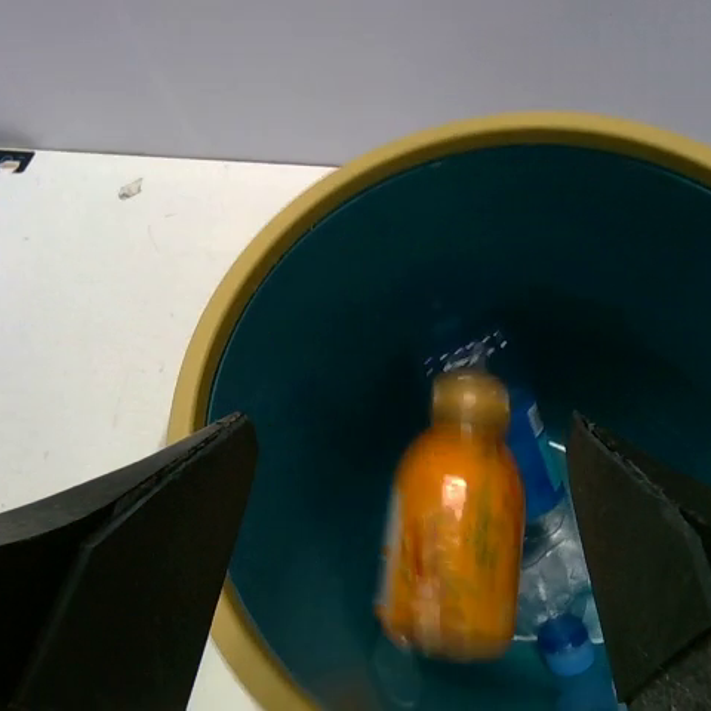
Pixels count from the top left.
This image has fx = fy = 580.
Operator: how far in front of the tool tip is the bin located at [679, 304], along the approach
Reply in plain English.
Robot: Something like 11.9 centimeters.
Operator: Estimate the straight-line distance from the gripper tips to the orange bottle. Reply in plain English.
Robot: 10.7 centimeters in a straight line.
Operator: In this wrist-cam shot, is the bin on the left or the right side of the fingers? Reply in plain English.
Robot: Right, I think.
